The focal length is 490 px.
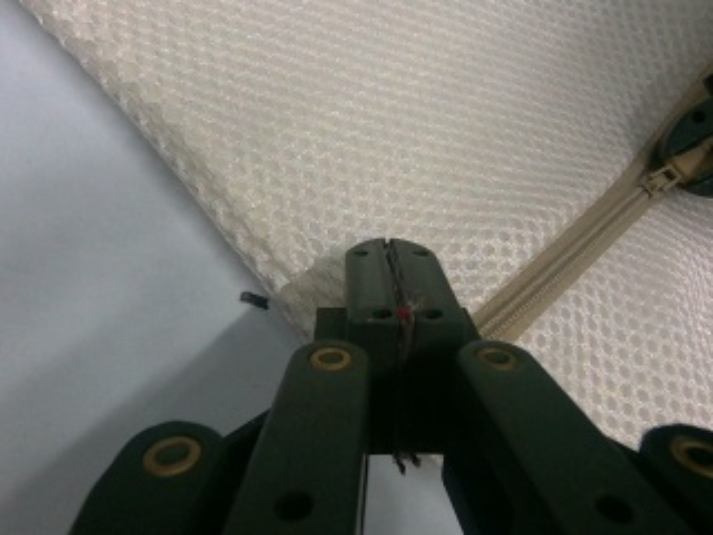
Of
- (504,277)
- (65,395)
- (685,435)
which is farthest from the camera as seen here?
(504,277)

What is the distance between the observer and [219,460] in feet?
0.172

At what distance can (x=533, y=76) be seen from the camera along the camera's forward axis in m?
0.149

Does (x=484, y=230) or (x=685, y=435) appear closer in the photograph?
(x=685, y=435)

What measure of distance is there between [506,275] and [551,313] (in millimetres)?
14

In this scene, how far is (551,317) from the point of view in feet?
0.371

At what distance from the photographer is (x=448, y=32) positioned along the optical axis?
0.469 ft

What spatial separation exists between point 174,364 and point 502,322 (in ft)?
0.229

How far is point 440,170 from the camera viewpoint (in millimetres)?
127

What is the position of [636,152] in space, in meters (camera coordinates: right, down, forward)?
(0.087, -0.036, 0.152)

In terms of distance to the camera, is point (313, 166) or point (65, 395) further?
point (313, 166)

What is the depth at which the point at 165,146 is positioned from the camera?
0.340ft

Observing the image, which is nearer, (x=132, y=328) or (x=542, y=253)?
(x=132, y=328)

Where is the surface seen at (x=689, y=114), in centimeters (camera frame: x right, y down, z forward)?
(9.9, -4.6, 14.6)

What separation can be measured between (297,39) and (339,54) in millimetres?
12

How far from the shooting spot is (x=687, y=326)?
0.139 meters

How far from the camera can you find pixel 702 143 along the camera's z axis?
15.0 cm

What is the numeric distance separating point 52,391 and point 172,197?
46 mm

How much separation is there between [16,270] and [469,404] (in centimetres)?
8.8

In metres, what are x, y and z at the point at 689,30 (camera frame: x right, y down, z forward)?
(0.117, -0.083, 0.172)

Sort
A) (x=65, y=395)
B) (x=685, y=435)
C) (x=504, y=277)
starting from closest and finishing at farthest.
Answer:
1. (x=685, y=435)
2. (x=65, y=395)
3. (x=504, y=277)

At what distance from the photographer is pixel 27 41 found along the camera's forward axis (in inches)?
4.12

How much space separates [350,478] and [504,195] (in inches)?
3.95
